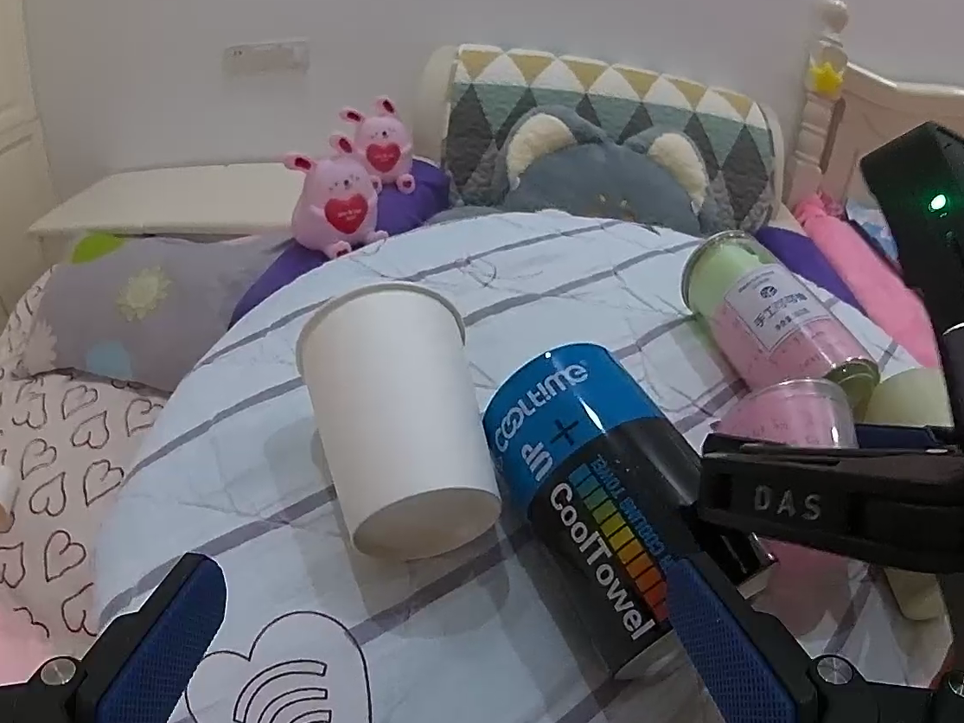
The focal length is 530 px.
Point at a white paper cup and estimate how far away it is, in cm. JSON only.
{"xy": [379, 355], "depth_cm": 18.7}
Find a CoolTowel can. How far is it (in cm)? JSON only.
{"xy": [590, 461], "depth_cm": 16.8}
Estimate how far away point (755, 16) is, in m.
0.763
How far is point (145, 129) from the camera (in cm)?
125.4
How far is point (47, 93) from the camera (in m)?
1.177
